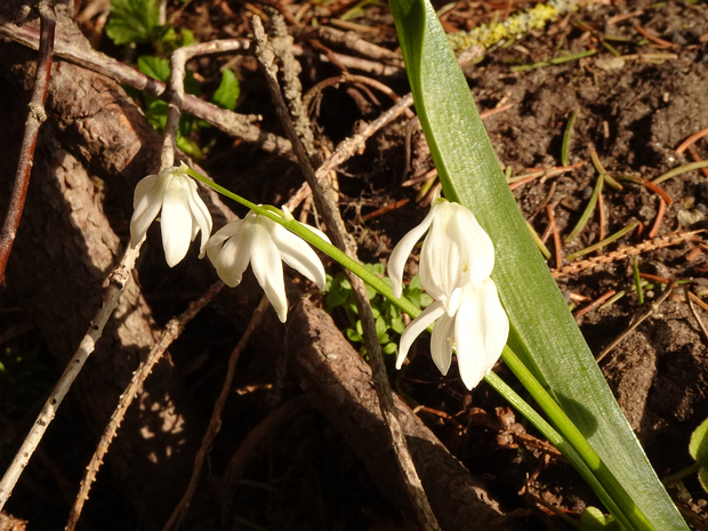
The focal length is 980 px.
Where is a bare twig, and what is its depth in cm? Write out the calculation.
Position in the image: (626, 252)
Endpoints: (552, 273), (702, 230)
Size in the image = √((702 - 552)² + (273 - 230)²) = 156 px
Physical size ≈ 3.6 cm
Distance = focal length × physical size / size in the image = 980 × 3.6 / 156 = 22.6 cm
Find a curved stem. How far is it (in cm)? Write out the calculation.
Position in the image: (520, 370)
Endpoints: (187, 171), (653, 528)
Size in the image = √((653 - 187)² + (528 - 171)²) = 587 px
Physical size ≈ 9.8 cm
Distance = focal length × physical size / size in the image = 980 × 9.8 / 587 = 16.4 cm
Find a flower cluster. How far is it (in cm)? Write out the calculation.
Position in the image: (274, 243)
Endpoints: (134, 206), (504, 312)
Size in the image = √((504 - 134)² + (312 - 206)²) = 385 px
Physical size ≈ 6.2 cm
Distance = focal length × physical size / size in the image = 980 × 6.2 / 385 = 15.8 cm
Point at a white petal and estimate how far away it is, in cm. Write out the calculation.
Position in the image: (268, 268)
Endpoints: (256, 219), (283, 322)
Size in the image = √((283 - 256)² + (322 - 219)²) = 106 px
Physical size ≈ 1.7 cm
Distance = focal length × physical size / size in the image = 980 × 1.7 / 106 = 15.7 cm
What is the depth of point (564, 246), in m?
0.231
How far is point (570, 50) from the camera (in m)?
0.261
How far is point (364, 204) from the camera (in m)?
0.244
